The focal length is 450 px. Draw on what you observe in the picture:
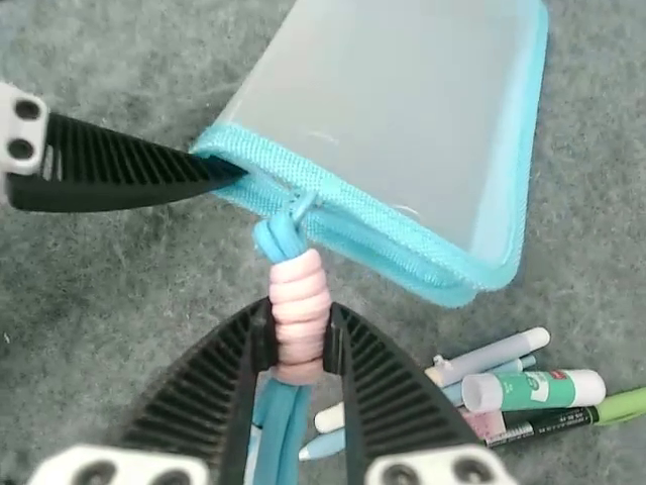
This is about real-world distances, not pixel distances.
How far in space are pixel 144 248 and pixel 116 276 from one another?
21 millimetres

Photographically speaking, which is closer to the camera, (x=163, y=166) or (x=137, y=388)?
(x=163, y=166)

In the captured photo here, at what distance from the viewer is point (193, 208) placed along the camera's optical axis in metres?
0.254

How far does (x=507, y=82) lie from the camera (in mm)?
275

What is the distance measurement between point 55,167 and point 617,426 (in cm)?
31.5

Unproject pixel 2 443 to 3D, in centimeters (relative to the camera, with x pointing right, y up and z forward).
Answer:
(-17.1, -10.4, 23.4)

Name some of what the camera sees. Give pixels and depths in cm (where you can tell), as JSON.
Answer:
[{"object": "stationery", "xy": [510, 389], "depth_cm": 24.5}, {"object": "pouch", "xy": [404, 121]}, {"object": "pink ribbed bead", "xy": [299, 288], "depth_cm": 12.9}, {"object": "glue stick", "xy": [535, 388], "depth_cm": 24.9}]

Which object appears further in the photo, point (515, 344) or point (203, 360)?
point (515, 344)

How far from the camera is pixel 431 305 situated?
0.265m

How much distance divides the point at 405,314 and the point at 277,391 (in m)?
0.145

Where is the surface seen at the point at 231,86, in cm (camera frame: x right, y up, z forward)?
(-5.8, 9.0, 26.2)

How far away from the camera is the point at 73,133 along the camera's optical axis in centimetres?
13.5

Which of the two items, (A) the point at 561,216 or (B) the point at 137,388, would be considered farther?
(A) the point at 561,216

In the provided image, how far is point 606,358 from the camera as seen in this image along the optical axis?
0.907 feet

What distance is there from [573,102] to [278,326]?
0.267 meters

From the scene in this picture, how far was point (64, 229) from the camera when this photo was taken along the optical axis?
24.5cm

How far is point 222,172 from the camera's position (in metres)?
0.179

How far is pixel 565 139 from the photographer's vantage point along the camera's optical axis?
0.963ft
